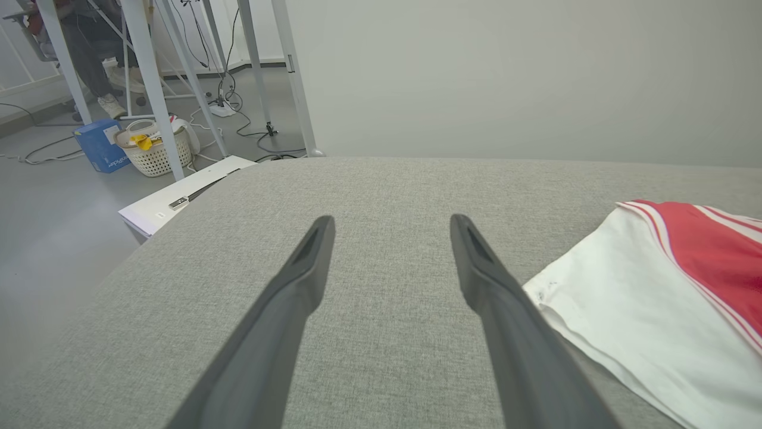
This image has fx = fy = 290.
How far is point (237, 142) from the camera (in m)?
1.26
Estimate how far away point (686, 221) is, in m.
0.20
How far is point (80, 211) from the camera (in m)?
0.92
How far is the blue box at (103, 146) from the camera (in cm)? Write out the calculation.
Physical span ~ 18.8 cm
Edge pixels: (93, 122), (114, 170)
Span in pixels = sqrt((114 - 93)**2 + (170 - 122)**2) = 52 px
Depth = focal length * physical span / span in pixels = 290 * 18.8 / 52 = 104.8 cm
